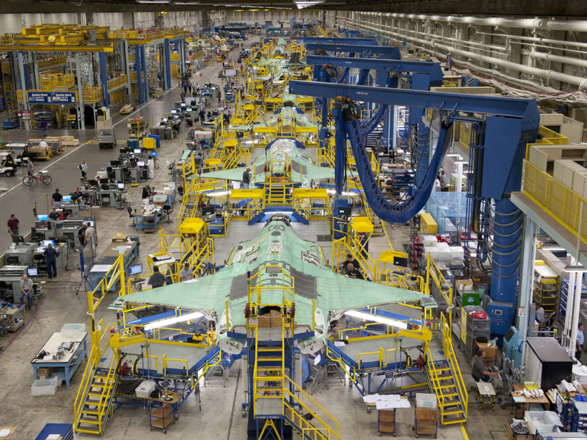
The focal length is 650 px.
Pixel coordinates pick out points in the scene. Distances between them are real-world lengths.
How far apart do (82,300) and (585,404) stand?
18329 millimetres

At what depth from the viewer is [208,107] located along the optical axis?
70742mm

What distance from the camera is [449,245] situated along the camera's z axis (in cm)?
2830

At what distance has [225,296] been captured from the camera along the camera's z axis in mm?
19192

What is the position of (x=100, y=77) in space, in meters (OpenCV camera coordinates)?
(-17.97, -13.34, 60.87)

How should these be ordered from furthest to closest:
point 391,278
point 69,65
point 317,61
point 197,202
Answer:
1. point 69,65
2. point 317,61
3. point 197,202
4. point 391,278

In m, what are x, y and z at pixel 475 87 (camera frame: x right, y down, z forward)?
(6.91, -5.03, 24.82)

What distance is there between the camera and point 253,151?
144 ft

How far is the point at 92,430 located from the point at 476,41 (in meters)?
29.3

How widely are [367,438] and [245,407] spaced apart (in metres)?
3.52

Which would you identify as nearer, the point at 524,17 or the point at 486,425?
the point at 486,425

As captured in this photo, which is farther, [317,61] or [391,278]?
[317,61]

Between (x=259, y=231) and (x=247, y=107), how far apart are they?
26198mm

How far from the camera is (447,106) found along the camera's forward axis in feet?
68.0

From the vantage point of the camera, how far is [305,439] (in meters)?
17.1

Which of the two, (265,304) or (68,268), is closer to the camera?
(265,304)

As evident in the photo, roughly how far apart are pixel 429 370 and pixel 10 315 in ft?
47.4

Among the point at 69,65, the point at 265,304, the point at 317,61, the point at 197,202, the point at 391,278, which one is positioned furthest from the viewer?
the point at 69,65

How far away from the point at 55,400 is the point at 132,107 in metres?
54.9

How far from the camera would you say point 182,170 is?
4064 centimetres

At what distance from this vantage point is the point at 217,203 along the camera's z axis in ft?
117

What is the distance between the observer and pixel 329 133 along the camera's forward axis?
42.9m

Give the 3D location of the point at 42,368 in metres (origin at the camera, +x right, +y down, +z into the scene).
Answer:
(-7.77, 4.60, 20.12)
